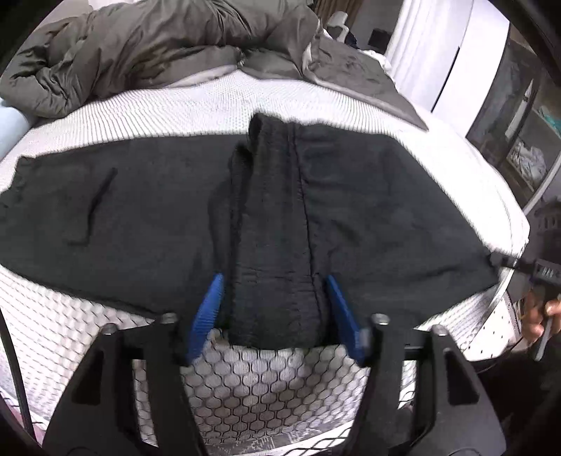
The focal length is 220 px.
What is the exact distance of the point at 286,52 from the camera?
0.55 m

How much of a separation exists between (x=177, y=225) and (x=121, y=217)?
0.192 ft

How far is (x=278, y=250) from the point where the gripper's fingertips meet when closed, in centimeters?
2.4

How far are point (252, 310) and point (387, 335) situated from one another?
0.08m

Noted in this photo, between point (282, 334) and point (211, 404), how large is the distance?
0.07 m

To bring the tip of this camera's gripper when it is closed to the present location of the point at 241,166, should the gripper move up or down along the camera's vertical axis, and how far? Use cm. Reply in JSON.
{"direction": "up", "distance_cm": 8.9}

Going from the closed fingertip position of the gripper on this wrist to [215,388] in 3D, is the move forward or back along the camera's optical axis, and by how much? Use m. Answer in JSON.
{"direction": "back", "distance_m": 0.029}

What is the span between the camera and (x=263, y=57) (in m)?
0.56

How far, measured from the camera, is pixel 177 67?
410 millimetres

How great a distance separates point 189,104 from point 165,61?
0.694ft

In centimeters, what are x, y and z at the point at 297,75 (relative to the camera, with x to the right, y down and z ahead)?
(6.8, -48.7, 58.0)

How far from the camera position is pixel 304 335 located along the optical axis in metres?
0.12

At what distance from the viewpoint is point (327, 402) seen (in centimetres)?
10.5

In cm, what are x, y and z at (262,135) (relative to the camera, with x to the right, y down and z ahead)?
(-1.3, -8.8, 19.9)

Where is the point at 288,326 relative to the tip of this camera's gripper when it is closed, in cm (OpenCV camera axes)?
(0.7, 2.4, -1.4)

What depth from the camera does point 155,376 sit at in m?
0.05

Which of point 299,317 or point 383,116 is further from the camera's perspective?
point 383,116

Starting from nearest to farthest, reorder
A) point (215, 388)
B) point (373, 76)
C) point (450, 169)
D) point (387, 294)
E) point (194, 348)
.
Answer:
point (194, 348) → point (215, 388) → point (387, 294) → point (450, 169) → point (373, 76)

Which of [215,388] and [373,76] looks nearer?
[215,388]

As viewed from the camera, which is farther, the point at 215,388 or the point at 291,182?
the point at 291,182

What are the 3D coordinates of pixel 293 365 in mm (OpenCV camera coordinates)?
(12, 93, 121)

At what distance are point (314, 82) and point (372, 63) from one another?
61.0 cm

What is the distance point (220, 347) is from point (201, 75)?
23.59 inches

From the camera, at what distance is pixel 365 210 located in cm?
19.7

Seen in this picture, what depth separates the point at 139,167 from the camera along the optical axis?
19.2cm

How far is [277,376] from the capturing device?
0.376 feet

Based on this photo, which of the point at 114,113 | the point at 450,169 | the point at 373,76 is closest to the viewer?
the point at 114,113
